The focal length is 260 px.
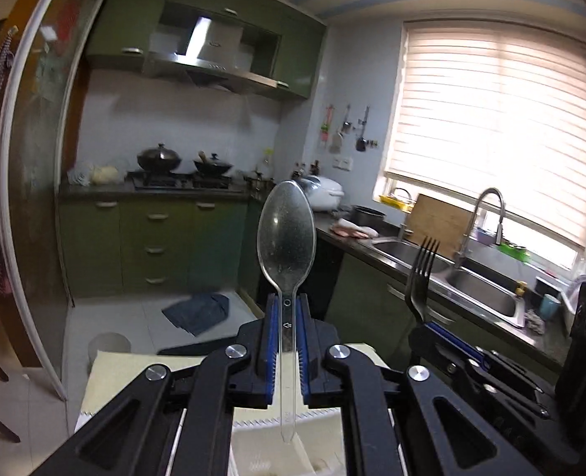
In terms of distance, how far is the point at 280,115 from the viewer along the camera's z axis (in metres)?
2.22

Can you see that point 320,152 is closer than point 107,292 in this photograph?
No

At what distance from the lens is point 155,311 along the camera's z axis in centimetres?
148.9

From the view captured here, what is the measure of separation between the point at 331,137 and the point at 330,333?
1.97 m

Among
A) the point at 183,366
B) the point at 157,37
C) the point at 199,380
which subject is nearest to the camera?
the point at 199,380

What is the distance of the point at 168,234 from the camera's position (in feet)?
4.83

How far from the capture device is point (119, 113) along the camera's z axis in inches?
54.97

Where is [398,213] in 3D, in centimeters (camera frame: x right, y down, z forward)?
(65.6, -15.2, 148.8)

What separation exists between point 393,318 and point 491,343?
40.7 centimetres

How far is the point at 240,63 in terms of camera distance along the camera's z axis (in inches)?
70.83

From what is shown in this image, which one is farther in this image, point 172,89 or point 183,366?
point 172,89

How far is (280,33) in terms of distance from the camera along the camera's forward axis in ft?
4.95

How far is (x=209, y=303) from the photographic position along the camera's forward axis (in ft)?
5.71

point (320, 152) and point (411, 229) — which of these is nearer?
point (411, 229)

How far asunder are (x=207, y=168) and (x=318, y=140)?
2.994ft

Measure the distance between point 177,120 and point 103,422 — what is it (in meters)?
2.10

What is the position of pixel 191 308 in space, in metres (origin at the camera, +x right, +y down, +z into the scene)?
(-0.701, 0.494, 1.632)

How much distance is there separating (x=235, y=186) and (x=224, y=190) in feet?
0.61

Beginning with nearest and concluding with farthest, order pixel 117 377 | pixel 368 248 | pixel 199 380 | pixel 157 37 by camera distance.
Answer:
pixel 199 380 → pixel 117 377 → pixel 368 248 → pixel 157 37

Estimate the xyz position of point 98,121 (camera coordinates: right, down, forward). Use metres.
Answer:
(-1.409, -0.856, 1.318)

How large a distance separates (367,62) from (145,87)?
5.519ft

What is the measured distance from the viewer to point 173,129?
1.71m

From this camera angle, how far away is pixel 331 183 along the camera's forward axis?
1.58m
